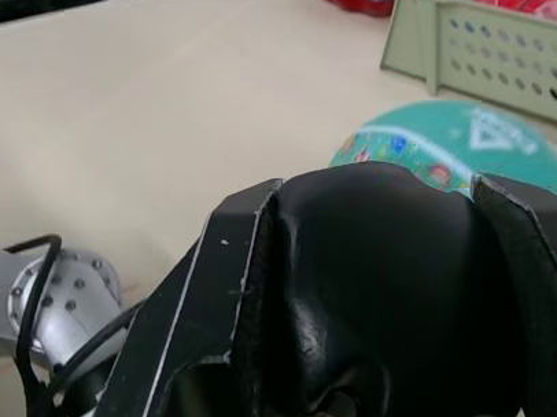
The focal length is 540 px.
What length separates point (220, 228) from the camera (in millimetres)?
73

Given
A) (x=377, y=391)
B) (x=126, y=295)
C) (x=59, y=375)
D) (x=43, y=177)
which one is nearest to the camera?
(x=377, y=391)

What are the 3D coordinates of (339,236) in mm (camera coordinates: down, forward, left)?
(4, 75, -9)

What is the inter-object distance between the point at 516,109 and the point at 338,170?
53.3cm

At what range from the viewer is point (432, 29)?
549 mm

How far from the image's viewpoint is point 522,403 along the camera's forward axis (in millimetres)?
74

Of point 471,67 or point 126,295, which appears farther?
point 471,67

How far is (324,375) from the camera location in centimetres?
6.7

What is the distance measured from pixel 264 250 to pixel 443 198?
0.032 m

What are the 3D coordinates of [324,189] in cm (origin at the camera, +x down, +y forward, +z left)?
(-0.3, 8.3, -0.7)

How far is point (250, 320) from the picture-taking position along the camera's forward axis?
0.212ft

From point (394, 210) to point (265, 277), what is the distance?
2.2 centimetres

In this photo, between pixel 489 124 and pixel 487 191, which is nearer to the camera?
pixel 487 191

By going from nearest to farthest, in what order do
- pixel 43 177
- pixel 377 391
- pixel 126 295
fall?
pixel 377 391, pixel 126 295, pixel 43 177

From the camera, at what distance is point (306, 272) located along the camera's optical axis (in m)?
0.073

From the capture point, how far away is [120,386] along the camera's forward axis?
59mm

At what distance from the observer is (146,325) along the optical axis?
0.063 m

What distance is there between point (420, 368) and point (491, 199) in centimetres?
3.1

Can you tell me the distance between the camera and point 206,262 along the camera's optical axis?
0.068 m

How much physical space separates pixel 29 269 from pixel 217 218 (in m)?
0.266

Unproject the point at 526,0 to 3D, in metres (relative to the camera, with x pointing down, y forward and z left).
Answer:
(-0.261, 0.626, -0.310)

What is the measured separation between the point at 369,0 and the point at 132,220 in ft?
1.532

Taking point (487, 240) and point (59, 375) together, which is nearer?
point (487, 240)
